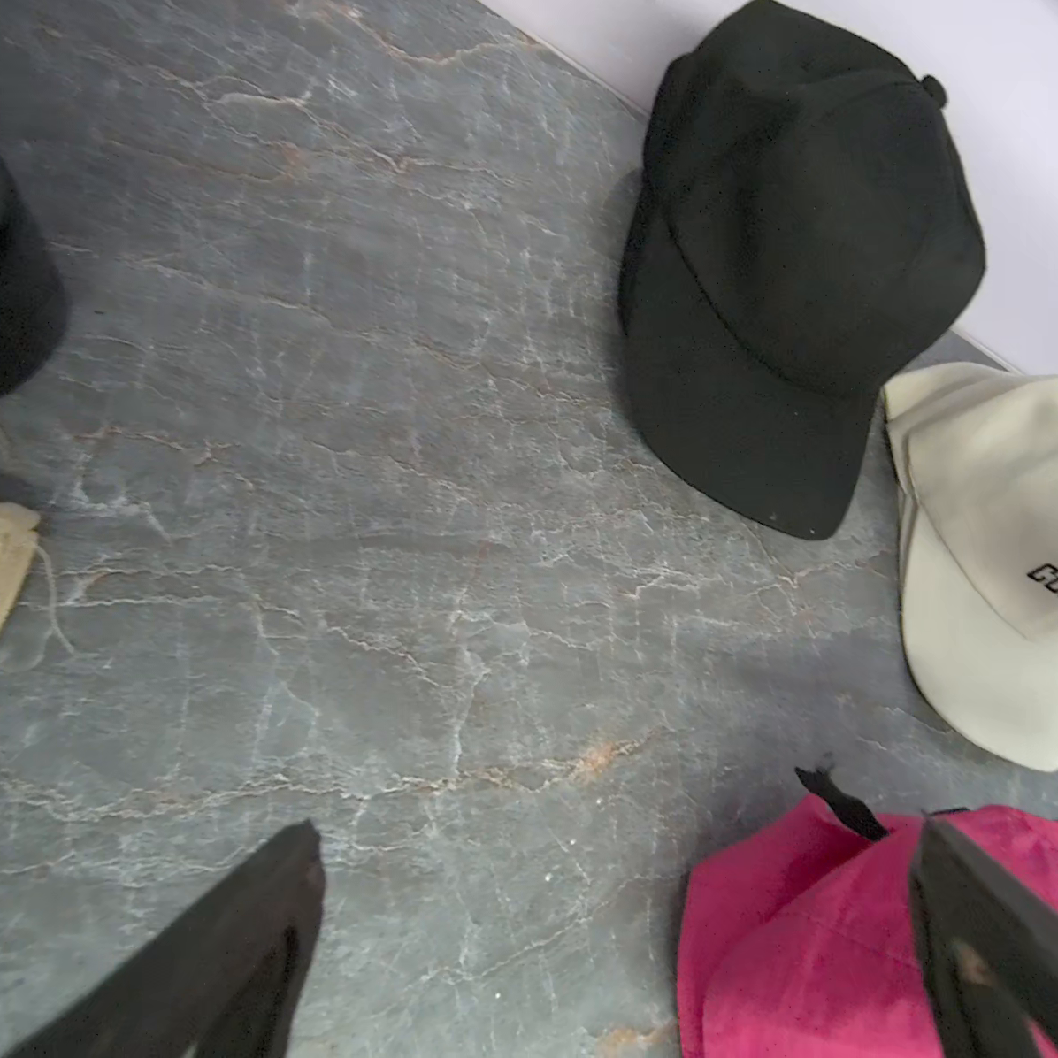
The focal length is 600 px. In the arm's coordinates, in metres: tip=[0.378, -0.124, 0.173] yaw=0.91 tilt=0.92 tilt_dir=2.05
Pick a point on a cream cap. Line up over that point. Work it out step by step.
Cream cap: pixel (1031, 549)
Where the gripper would land: (403, 791)
Offset right in the image ≈ 0.338 m
Offset up in the image ≈ 0.118 m
Image right, in the arm's axes = (cos(yaw), sin(yaw)) = (cos(0.91), sin(0.91)) = (0.614, 0.790)
Image up, in the arm's axes = (-sin(yaw), cos(yaw)) = (-0.790, 0.614)
Move = offset right × image right + offset up × image up = 0.338 × (0.614, 0.790) + 0.118 × (-0.790, 0.614) = (0.114, 0.339) m
Target = tip + move = (0.378, -0.124) + (0.114, 0.339) = (0.492, 0.215) m
Length of the move = √(0.114² + 0.339²) = 0.358 m
Lined up before the move (within 0.02 m)? 0.358 ≥ 0.02, so no
